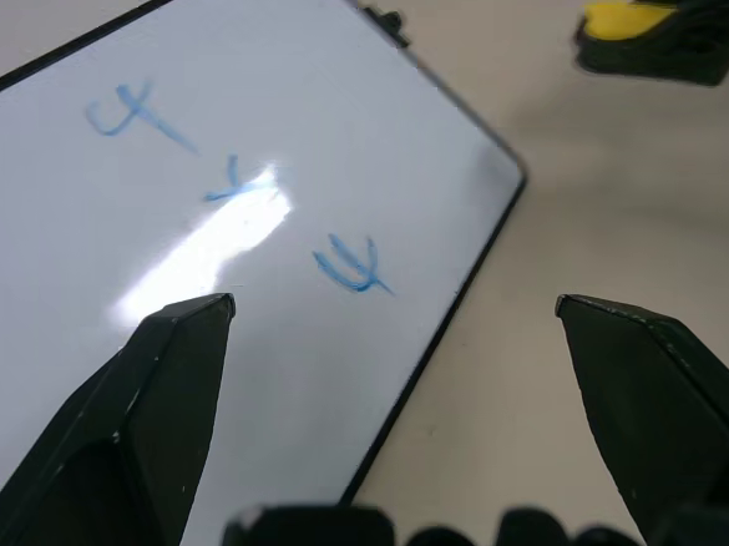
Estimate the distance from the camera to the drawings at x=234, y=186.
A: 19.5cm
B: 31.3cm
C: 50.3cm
A: 19.5cm
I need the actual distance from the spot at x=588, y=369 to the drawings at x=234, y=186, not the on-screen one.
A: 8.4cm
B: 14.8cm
B: 14.8cm
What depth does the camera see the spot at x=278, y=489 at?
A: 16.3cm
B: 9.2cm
A: 16.3cm
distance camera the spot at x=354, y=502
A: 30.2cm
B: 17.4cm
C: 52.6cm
B: 17.4cm
